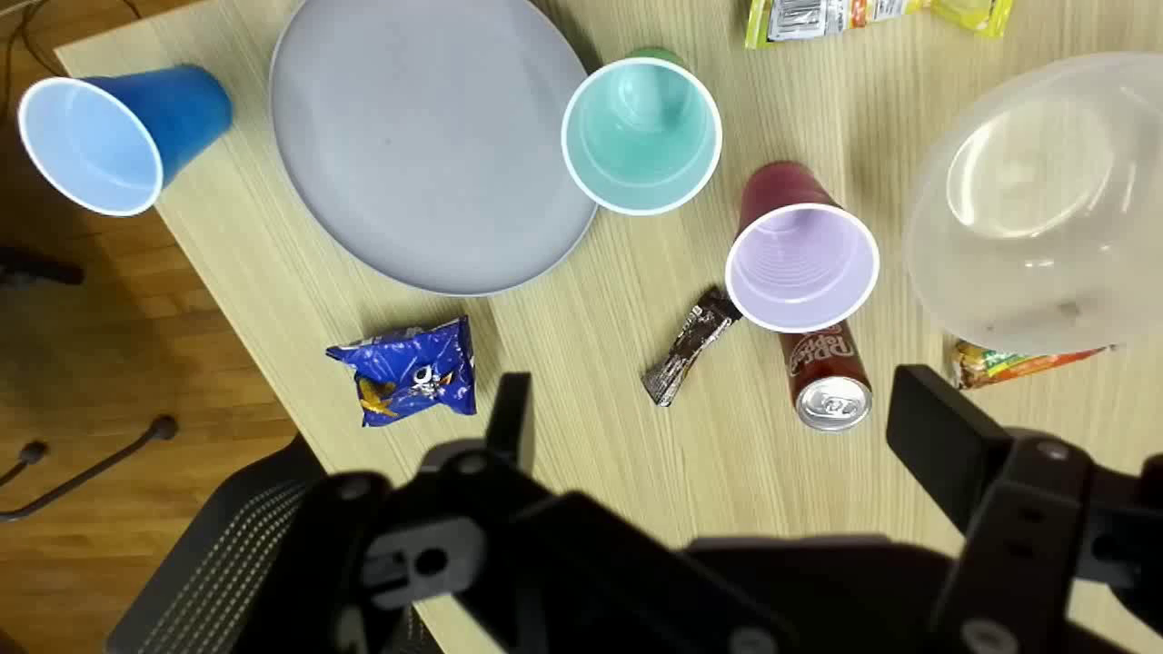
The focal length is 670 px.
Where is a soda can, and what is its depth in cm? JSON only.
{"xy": [830, 384], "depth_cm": 44.7}
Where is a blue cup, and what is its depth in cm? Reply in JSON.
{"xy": [114, 130], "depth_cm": 47.9}
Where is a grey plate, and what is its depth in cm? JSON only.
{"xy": [422, 84], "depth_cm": 50.2}
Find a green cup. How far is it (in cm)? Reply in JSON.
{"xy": [640, 123], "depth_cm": 49.0}
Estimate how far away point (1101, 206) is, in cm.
47.8
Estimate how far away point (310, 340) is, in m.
0.665
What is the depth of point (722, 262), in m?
0.545
